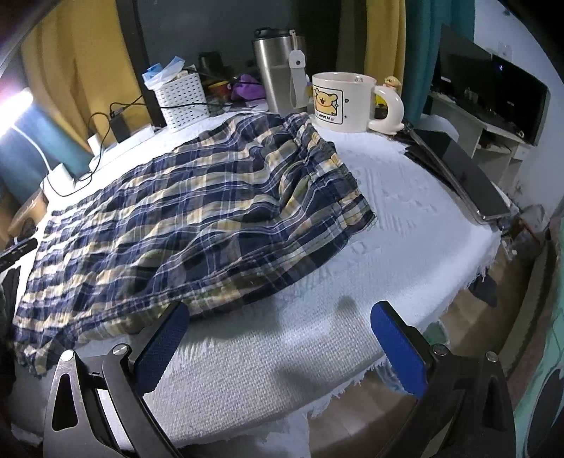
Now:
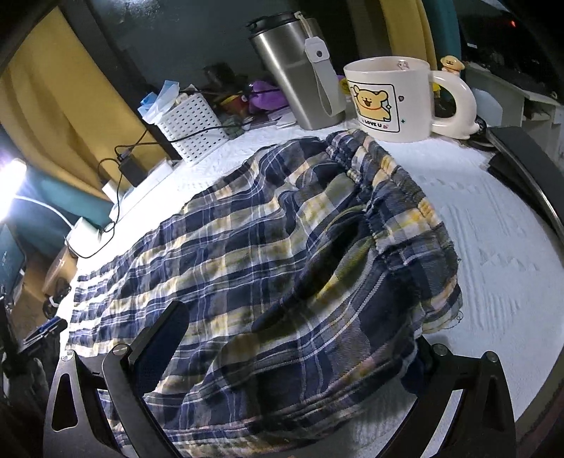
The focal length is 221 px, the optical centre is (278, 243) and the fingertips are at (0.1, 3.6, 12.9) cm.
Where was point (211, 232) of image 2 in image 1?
[196, 164]
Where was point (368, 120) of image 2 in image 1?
[321, 114]
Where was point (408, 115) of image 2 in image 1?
[350, 113]
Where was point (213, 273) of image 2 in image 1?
[194, 185]
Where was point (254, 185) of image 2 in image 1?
[231, 139]
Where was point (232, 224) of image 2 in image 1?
[212, 161]
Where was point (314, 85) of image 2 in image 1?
[288, 85]
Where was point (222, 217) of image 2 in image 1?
[205, 156]
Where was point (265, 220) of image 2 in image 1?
[238, 160]
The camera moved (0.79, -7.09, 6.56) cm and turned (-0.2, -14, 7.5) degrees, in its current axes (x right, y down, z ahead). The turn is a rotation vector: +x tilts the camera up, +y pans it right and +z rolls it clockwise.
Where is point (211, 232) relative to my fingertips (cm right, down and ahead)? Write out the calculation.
Match in image 1: (196, 164)
Lens distortion: too large to triangulate
Estimated depth ~ 17.1 cm
Right of the camera ~ -5.4 cm
Down from the camera ~ -0.9 cm
Offset = (right, down, depth) - fingertips = (-5.4, -0.9, 17.1) - (0.1, 3.6, 12.9) = (-5.5, -4.5, 4.2) cm
Between the fingers? no
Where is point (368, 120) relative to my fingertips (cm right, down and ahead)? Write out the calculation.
Match in image 1: (321, 114)
Lens distortion: too large to triangulate
Estimated depth ~ 18.7 cm
Right of the camera ~ 9.3 cm
Down from the camera ~ -12.6 cm
Offset = (right, down, depth) - fingertips = (9.3, -12.6, 18.7) - (0.1, 3.6, 12.9) = (9.2, -16.2, 5.8) cm
Between the fingers? no
